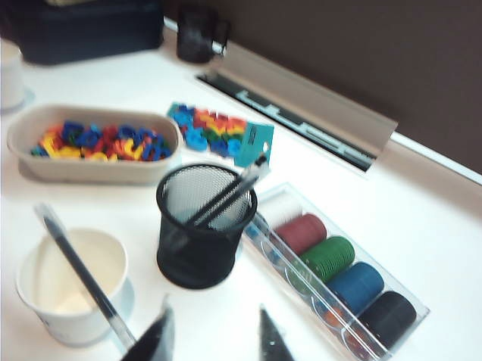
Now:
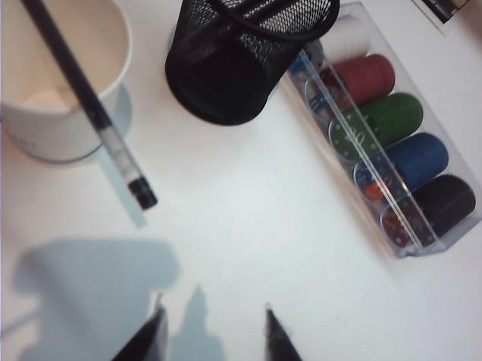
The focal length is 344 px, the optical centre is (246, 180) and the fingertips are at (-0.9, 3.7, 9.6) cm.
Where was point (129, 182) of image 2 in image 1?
[129, 349]
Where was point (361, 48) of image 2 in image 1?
[295, 211]
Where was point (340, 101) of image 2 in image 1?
[286, 254]
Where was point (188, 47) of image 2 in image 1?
[170, 241]
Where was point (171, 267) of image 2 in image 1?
out of view
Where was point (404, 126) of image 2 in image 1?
[340, 261]
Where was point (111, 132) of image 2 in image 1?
[116, 318]
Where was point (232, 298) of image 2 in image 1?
out of view
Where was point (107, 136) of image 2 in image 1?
[114, 322]
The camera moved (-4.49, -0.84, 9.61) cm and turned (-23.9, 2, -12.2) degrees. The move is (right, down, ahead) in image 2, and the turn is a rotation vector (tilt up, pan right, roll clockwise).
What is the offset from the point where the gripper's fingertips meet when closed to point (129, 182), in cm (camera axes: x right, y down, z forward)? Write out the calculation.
Match in image 1: (129, 349)
Lens distortion: small, but there's too little parallax to triangulate reliably
Depth ≈ 13.2 cm
Right of the camera = (x − centre x) × depth / focal length = (129 − 246) × 13.2 / 344 = -4.5 cm
Down from the camera = (y − centre y) × depth / focal length = (182 − 180) × 13.2 / 344 = 0.1 cm
Offset = (right, down, depth) − fingertips = (-4.5, 0.1, 13.2) − (-0.9, 3.7, 9.6) = (-3.6, -3.6, 3.6) cm
Between the fingers? no
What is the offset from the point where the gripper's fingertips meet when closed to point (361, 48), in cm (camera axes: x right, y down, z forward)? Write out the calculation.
Match in image 1: (295, 211)
Lens distortion: small
With the camera's turn undone = (295, 211) rotated by (23.9, -2, 12.2) degrees = (293, 74)
Parallax in x = 293 − 361 = -68 px
Pixels from centre = 293 − 246 = 47 px
Depth = (focal length × move right − pixels from centre × move ahead) / parallax = (344 × (-4.49) − 47 × 9.61) / (-68) = (-1544.56 − 451.67) / (-68) = -1996.23 / (-68) = 29.4 cm
Right of the camera = (x − centre x) × depth / focal length = (361 − 246) × 29.4 / 344 = 9.8 cm
Down from the camera = (y − centre y) × depth / focal length = (48 − 180) × 29.4 / 344 = -11.3 cm
Offset = (right, down, depth) − fingertips = (9.8, -11.3, 29.4) − (-0.9, 3.7, 9.6) = (10.7, -15.0, 19.8) cm
Between the fingers? no
